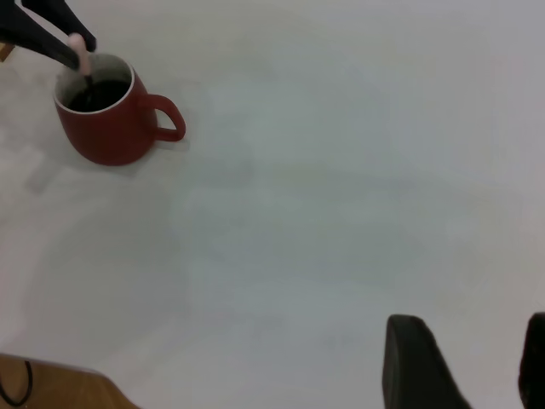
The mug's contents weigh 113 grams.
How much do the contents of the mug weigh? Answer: The contents of the mug weigh 113 grams.
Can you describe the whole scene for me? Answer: A dark red mug with a pale interior stands on a smooth, whitish surface, with a dark gripper reaching over it and a pinkish object dipping into it. Most of the surface is empty, and dark gripper fingers poke in at the bottom right. Something brown shows at the bottom left corner.
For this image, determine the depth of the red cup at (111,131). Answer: about 52.7 centimeters
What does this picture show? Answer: It shows a mug on a pale tabletop with a dark gripper holding something in its opening.
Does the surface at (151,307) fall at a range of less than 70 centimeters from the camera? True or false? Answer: true
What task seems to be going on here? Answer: Stirring a mug, or placing something in it
